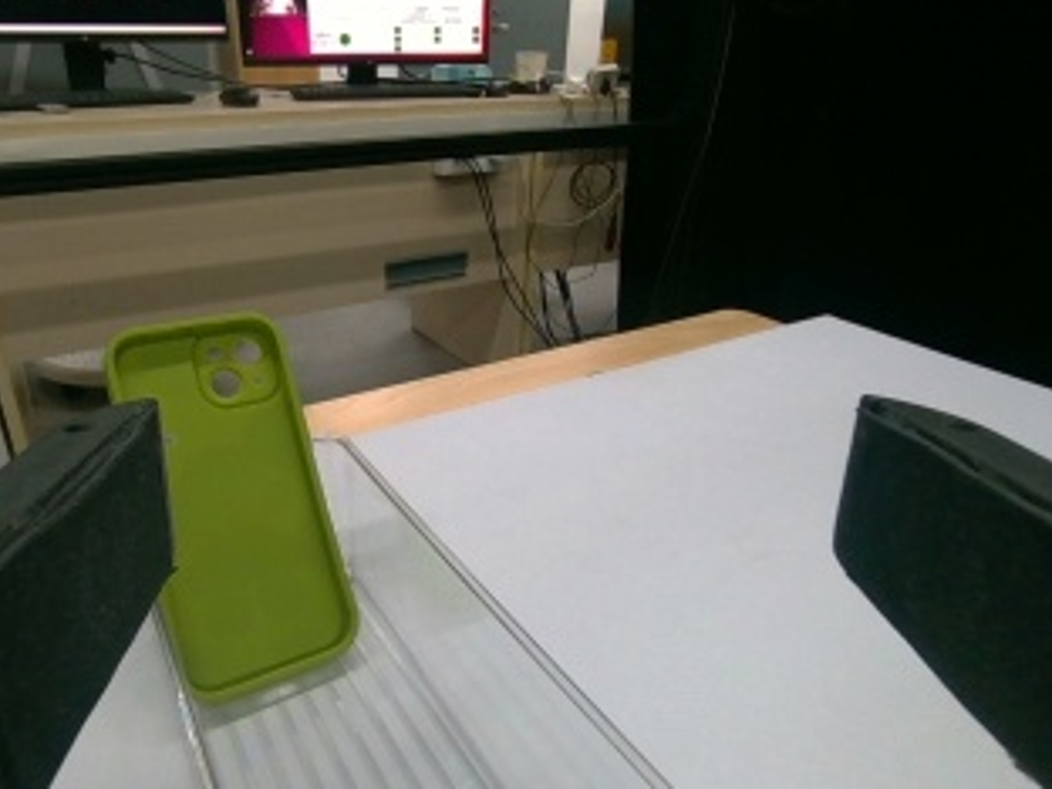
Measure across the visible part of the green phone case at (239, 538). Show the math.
True span ≈ 15.2 cm
Endpoints: (181, 326), (278, 677)
Apparent span = sqrt((278 - 181)^2 + (677 - 326)^2) = 364 px
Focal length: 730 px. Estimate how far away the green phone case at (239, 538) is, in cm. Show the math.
Depth = focal length * true span / apparent span = 730 * 15.2 / 364 = 30.5 cm
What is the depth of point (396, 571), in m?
0.31
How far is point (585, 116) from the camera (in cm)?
171.0
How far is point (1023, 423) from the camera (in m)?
0.50
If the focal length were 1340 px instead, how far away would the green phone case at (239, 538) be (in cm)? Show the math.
Depth = focal length * true span / apparent span = 1340 * 15.2 / 364 = 56.0 cm
